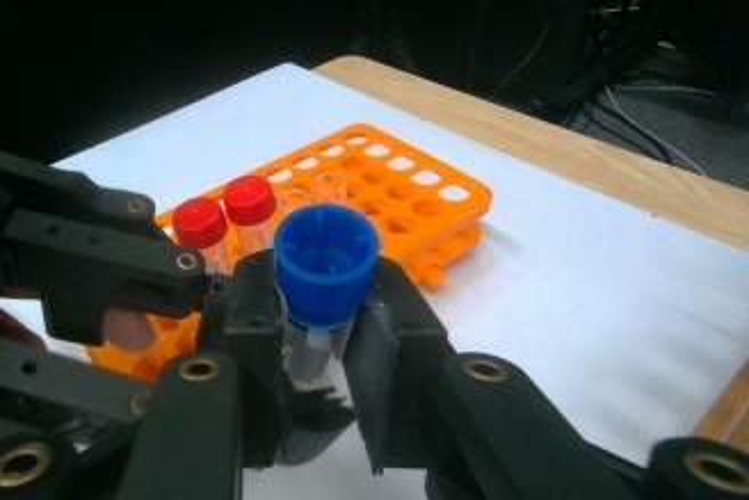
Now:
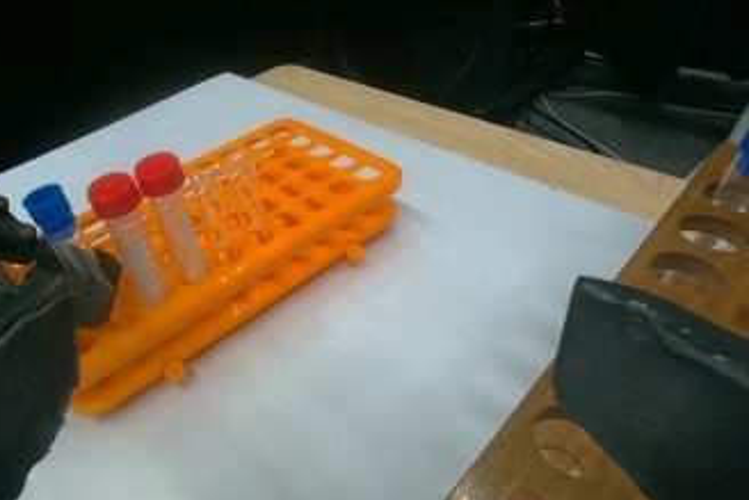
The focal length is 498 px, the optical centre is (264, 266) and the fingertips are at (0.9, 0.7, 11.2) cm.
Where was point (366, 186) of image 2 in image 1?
[454, 208]
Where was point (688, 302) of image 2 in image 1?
out of view
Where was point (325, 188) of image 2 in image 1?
[408, 207]
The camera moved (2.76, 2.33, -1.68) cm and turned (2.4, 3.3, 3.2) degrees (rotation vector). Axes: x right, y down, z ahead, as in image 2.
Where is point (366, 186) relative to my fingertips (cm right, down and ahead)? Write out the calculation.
Same point in image 1: (454, 208)
Lens distortion: small
Without the rotation = (454, 208) rotated by (-2.4, -3.3, -3.2) degrees = (418, 221)
Parallax in x = 418 - 366 = 52 px
Pixels from centre = 418 - 264 = 154 px
Depth = (focal length * move right - pixels from centre * move ahead) / parallax = (498 * 2.76 - 154 * (-1.68)) / 52 = (1374.48 - (-258.72)) / 52 = 1633.2 / 52 = 31.4 cm
Right of the camera = (x - centre x) * depth / focal length = (366 - 264) * 31.4 / 498 = 6.4 cm
Down from the camera = (y - centre y) * depth / focal length = (186 - 266) * 31.4 / 498 = -5.0 cm
Offset = (right, down, depth) - fingertips = (6.4, -5.0, 31.4) - (0.9, 0.7, 11.2) = (5.5, -5.7, 20.2) cm
If I closed now, would that point be between the fingertips? no
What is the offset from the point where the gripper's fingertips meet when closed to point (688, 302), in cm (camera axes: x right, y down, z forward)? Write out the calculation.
Same point in image 1: out of view, so can't triangulate
Estimated depth: about 17.1 cm
Right of the camera: about 14.7 cm
Down from the camera: about 1.3 cm
Offset = (right, down, depth) - fingertips = (14.7, 1.3, 17.1) - (0.9, 0.7, 11.2) = (13.8, 0.6, 5.9) cm
If I closed now, would that point be between the fingertips? no
